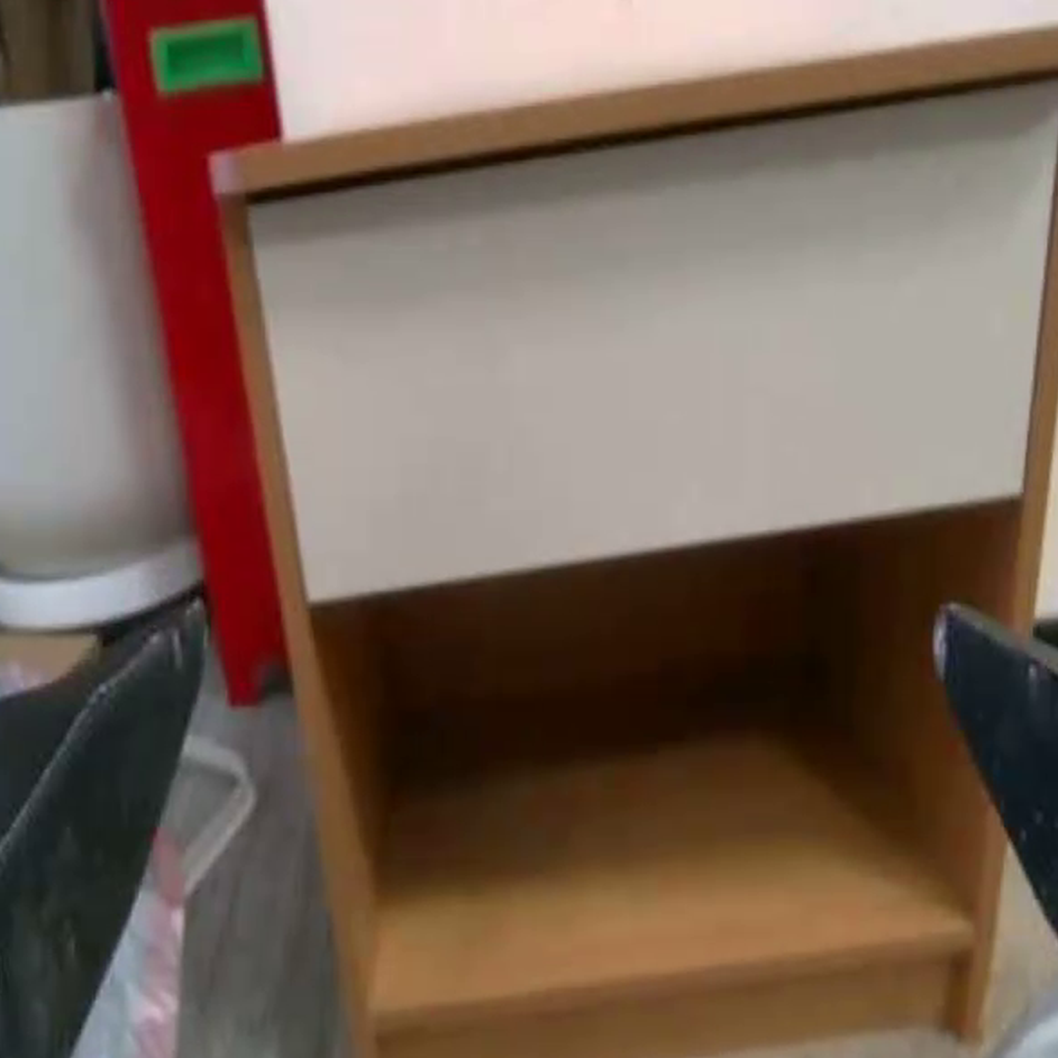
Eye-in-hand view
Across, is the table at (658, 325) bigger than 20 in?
No.
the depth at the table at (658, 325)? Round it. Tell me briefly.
From the lens, the table at (658, 325) is about 0.41 m away.
